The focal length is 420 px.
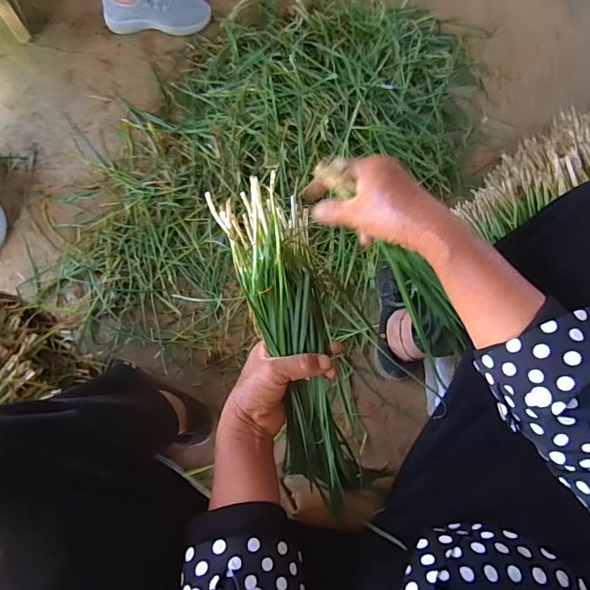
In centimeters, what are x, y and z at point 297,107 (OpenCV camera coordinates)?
(0.4, -33.9, 76.2)

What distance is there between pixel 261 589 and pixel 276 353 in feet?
0.642

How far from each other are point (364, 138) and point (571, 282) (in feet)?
1.605

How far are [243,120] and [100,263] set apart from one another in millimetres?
385

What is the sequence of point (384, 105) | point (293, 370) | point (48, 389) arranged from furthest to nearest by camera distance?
point (384, 105) > point (48, 389) > point (293, 370)

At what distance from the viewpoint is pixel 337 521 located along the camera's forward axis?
1.404ft

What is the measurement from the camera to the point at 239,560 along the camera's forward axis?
0.322m

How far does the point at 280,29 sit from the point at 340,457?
81.4cm

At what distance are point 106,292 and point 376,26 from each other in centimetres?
73.1

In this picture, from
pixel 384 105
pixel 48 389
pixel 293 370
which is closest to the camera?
pixel 293 370

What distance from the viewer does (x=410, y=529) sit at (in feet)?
1.267

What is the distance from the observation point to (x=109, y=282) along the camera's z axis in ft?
2.630

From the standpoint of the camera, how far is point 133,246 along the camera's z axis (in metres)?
0.813

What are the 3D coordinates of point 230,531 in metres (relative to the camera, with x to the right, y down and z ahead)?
(-0.051, 0.188, 0.336)

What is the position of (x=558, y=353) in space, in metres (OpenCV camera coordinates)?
(0.180, 0.040, 0.289)

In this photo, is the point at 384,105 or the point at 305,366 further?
the point at 384,105

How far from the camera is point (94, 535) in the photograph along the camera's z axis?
349 mm

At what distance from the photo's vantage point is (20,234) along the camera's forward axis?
0.848 m

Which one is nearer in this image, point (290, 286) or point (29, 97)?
point (290, 286)

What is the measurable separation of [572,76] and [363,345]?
2.482 feet

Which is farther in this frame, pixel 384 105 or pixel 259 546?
pixel 384 105

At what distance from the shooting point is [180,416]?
648mm

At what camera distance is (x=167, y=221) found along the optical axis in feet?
2.749
